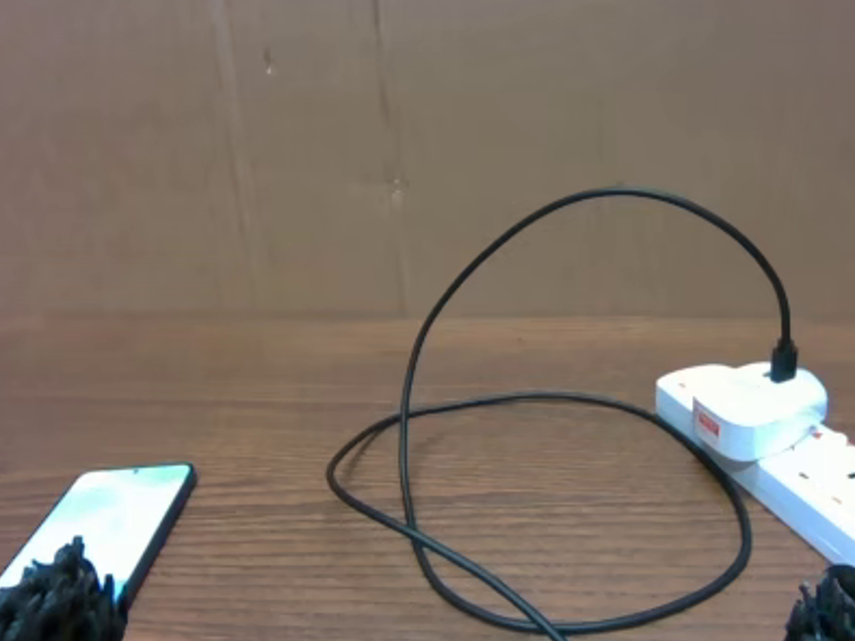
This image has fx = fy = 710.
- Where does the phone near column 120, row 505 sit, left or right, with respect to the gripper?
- For alignment with the phone near column 120, row 505, the direction of travel is left.
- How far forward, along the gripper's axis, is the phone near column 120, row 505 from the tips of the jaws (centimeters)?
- Depth-wise, along the approach, the phone near column 120, row 505 lies in front of the fingers by 25.8 centimeters.
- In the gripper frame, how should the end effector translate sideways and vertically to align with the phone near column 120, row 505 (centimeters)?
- In the gripper frame, pointing the fingers straight at the phone near column 120, row 505 calls for a shift of 20.7 centimeters left and 18.5 centimeters down.
